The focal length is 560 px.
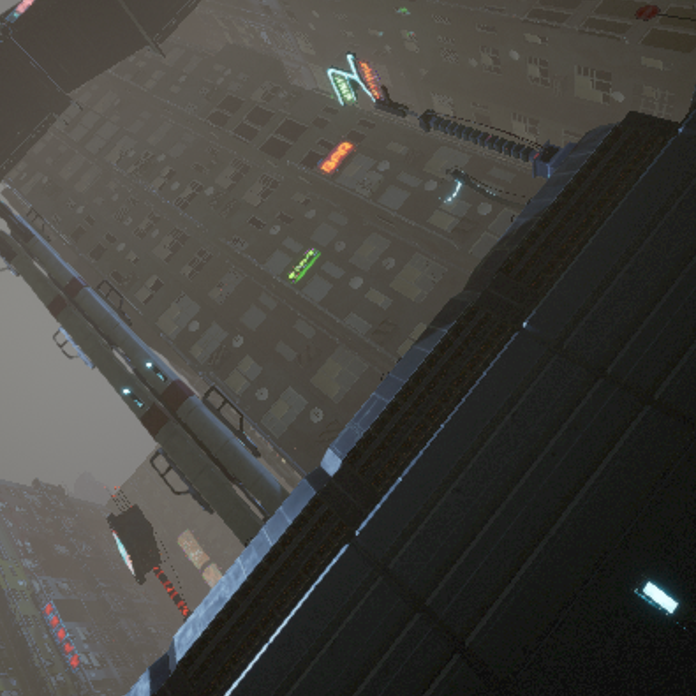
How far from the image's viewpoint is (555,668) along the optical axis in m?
11.1

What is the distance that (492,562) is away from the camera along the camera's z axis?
11779 mm

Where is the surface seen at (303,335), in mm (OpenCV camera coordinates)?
(-2379, -704, 28551)

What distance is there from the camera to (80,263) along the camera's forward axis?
134ft

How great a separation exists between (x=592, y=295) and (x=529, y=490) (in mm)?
4513

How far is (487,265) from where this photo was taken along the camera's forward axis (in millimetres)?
15180

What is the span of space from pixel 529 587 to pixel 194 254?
27.2 metres

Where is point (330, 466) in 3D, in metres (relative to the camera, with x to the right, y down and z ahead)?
(-0.54, 2.90, 14.49)

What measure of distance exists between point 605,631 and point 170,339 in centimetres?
2355

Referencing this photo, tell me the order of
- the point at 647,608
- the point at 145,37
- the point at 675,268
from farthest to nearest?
the point at 145,37 > the point at 675,268 > the point at 647,608

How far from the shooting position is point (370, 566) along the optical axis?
1240 centimetres

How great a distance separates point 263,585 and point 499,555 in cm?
529

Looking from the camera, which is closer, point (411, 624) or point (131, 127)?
point (411, 624)

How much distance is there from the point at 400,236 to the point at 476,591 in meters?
19.5

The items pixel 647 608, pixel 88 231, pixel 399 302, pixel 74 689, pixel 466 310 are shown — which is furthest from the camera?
pixel 74 689

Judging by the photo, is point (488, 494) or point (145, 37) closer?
point (488, 494)

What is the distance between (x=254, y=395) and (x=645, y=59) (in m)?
24.0

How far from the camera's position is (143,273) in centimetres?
3181

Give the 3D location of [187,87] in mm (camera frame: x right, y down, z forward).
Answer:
(-11507, -18704, 37738)

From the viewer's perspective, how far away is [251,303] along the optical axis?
30.4 m

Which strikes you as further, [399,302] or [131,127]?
[131,127]

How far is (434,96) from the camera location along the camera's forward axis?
3734 centimetres

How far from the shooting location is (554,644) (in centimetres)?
1122
